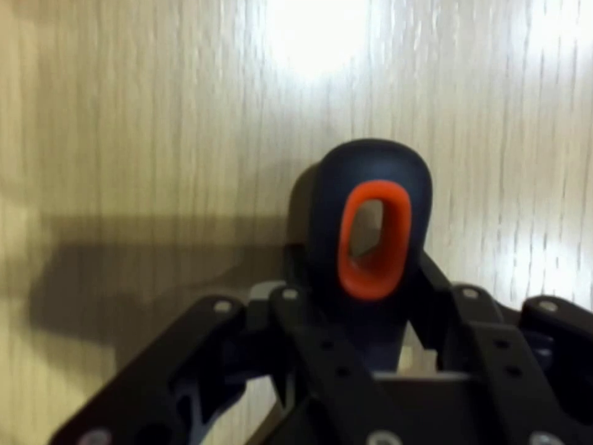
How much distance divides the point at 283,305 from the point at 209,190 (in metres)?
0.07

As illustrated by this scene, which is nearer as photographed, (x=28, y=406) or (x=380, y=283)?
(x=380, y=283)

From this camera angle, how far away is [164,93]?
0.16 meters

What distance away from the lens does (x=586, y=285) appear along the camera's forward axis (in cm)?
19.0

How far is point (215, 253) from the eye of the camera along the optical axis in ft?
0.56

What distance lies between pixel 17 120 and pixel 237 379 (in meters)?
0.12

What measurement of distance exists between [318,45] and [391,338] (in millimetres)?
105

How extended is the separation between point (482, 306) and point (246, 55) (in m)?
0.11

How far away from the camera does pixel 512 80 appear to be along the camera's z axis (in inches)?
6.86

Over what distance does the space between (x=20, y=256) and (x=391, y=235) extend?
0.13 meters

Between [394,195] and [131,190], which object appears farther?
[131,190]

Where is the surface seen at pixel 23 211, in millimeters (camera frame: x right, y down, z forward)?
(-101, -4, 161)

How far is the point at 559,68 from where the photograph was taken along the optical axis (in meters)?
0.17

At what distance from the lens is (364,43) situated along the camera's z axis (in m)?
0.17

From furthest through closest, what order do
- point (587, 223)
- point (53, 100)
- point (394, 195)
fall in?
point (587, 223)
point (53, 100)
point (394, 195)

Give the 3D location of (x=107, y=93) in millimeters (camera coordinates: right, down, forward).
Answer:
(-68, -46, 159)

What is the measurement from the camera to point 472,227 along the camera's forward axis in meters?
0.18

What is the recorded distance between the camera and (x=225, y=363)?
4.55 inches

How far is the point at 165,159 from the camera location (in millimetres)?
165

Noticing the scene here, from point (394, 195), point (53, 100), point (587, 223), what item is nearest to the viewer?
point (394, 195)

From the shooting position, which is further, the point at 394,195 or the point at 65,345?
the point at 65,345

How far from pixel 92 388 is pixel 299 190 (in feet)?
0.37

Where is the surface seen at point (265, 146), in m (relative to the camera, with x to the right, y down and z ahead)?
(-0.012, -0.028, 0.168)
